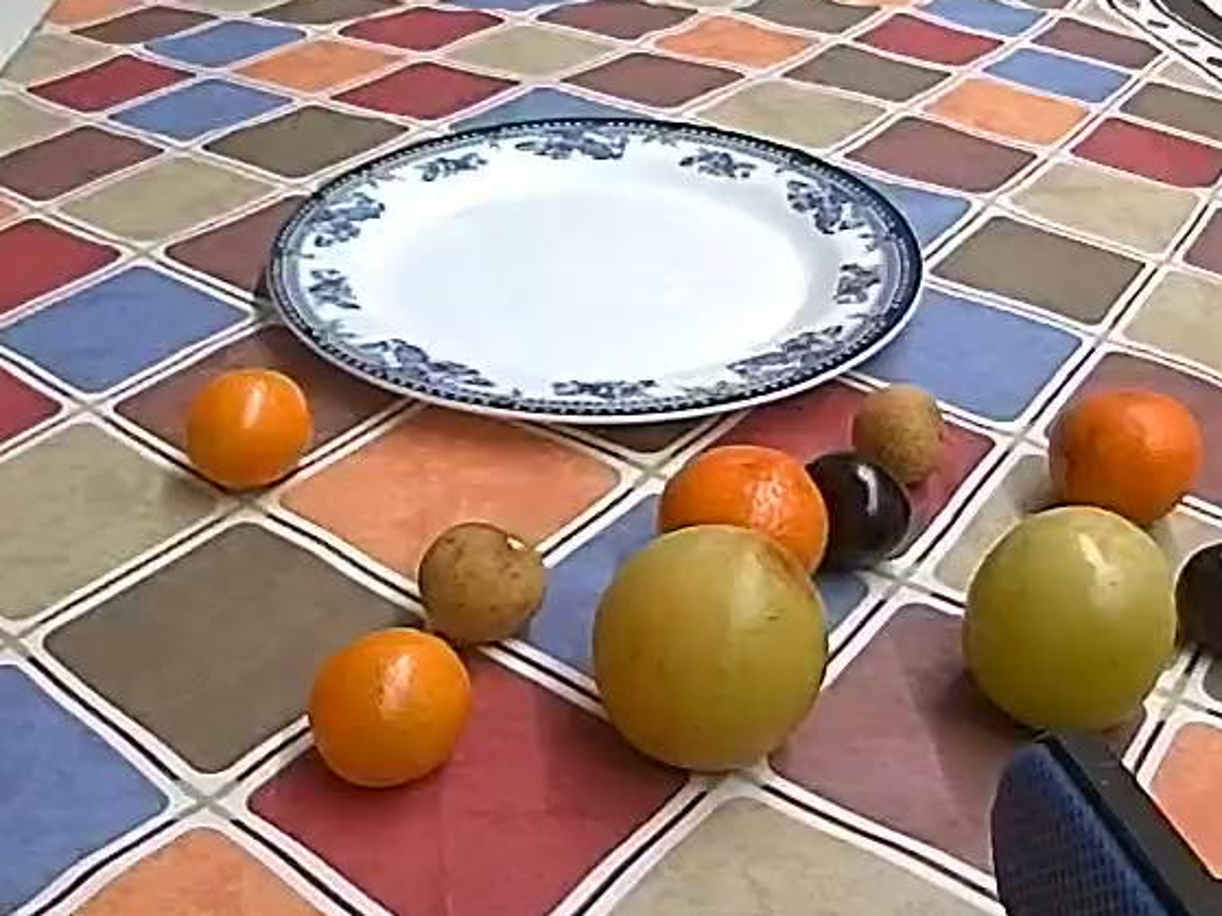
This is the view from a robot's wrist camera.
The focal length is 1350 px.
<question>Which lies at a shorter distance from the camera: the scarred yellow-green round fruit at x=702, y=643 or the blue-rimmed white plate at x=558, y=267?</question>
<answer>scarred yellow-green round fruit</answer>
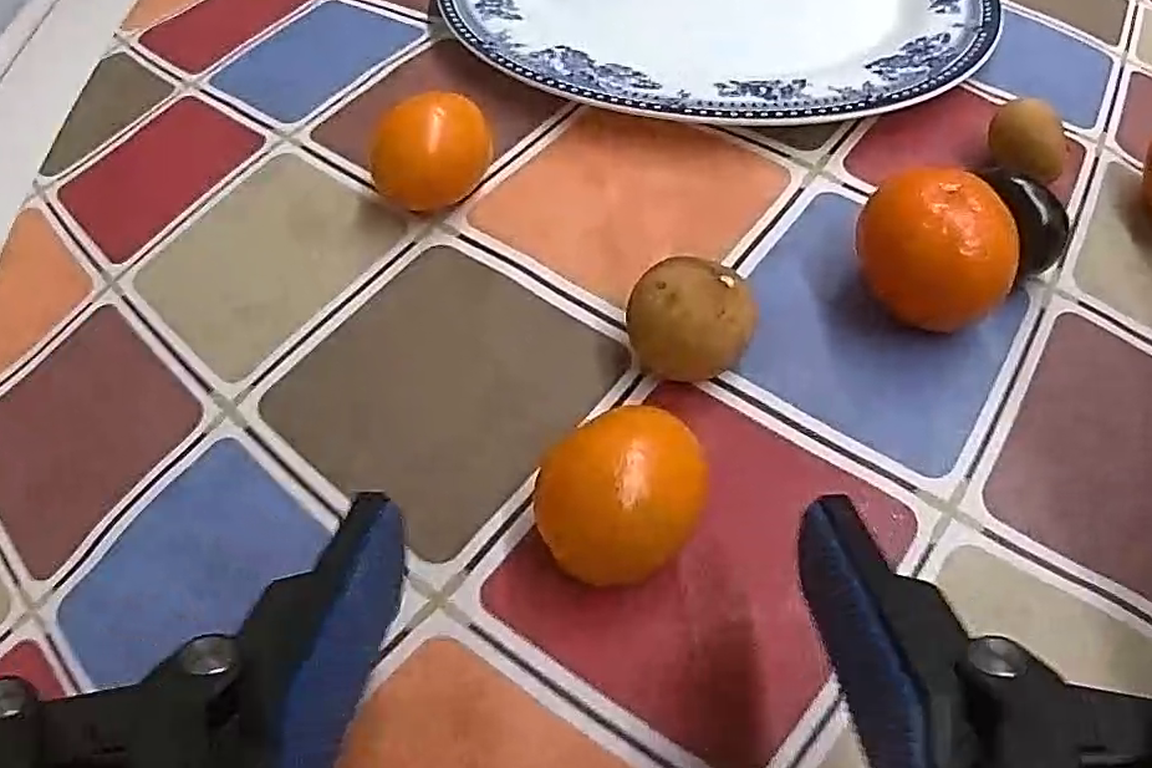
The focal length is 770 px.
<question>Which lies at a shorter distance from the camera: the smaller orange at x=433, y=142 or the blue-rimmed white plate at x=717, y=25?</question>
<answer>smaller orange</answer>
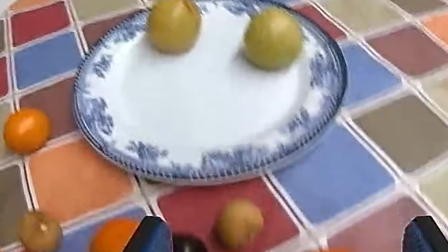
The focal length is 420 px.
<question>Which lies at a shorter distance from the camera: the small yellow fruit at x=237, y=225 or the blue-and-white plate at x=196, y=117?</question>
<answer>small yellow fruit</answer>
